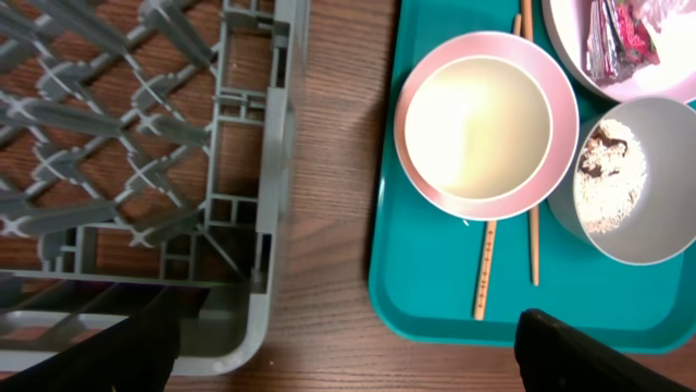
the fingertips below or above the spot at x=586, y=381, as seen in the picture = above
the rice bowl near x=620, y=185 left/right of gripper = right
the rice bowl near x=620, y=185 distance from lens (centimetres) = 28.8
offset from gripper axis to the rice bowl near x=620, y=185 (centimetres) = 22.4 right and 4.6 down
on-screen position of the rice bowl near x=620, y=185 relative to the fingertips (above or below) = above
